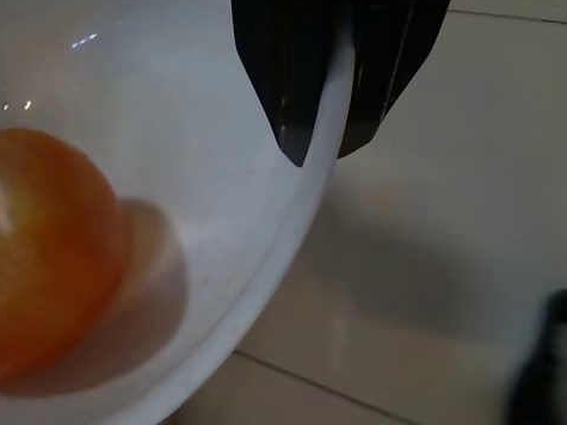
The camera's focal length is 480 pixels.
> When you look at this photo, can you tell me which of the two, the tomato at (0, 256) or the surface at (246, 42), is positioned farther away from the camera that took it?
The tomato at (0, 256).
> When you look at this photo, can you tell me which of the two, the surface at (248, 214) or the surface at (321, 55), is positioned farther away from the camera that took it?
The surface at (248, 214).
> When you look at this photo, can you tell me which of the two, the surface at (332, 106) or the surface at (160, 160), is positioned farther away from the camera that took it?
The surface at (160, 160).
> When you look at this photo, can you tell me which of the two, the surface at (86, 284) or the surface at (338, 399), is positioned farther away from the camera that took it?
The surface at (338, 399).
